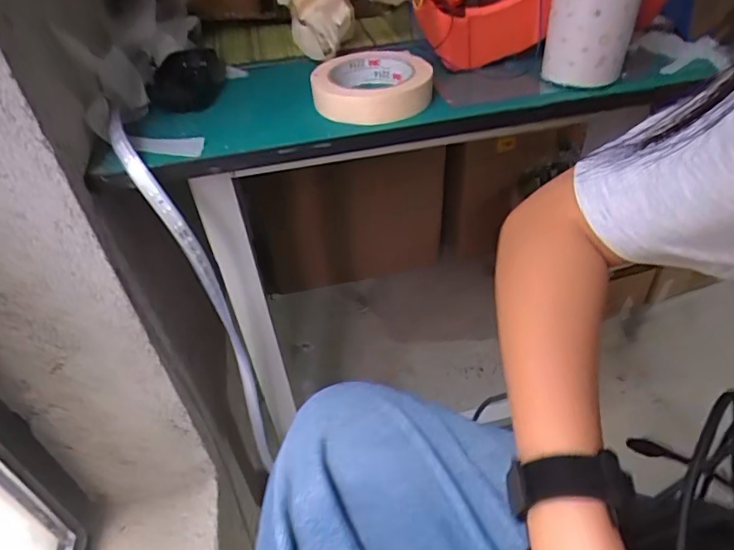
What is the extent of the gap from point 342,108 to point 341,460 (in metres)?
0.28

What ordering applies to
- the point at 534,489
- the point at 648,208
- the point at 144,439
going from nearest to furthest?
the point at 534,489 → the point at 648,208 → the point at 144,439

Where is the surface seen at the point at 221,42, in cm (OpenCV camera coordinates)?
(-17.9, -28.6, 64.1)

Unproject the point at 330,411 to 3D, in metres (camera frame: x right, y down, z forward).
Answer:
(-0.027, 0.102, 0.391)

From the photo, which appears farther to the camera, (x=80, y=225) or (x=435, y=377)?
(x=435, y=377)

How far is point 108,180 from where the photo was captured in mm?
441

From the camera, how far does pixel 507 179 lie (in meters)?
1.34

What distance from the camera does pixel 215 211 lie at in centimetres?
52.1

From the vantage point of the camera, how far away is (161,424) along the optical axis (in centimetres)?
58.6

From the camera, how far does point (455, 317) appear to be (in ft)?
4.03

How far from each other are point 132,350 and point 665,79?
1.845 feet

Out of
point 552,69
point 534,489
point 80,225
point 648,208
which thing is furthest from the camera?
point 552,69

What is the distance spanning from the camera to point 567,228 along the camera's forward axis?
299 mm

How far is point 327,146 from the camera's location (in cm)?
44.0

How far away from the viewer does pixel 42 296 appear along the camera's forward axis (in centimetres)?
45.0

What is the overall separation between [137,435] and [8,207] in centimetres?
30.3

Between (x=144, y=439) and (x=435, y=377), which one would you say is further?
(x=435, y=377)

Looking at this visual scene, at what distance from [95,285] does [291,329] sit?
720 mm

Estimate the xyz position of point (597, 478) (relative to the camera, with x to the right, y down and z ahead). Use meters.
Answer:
(0.106, 0.093, 0.239)

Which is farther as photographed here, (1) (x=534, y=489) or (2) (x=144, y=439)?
(2) (x=144, y=439)

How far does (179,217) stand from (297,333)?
2.458 feet

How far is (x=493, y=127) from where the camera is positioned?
1.547ft

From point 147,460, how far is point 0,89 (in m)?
0.44
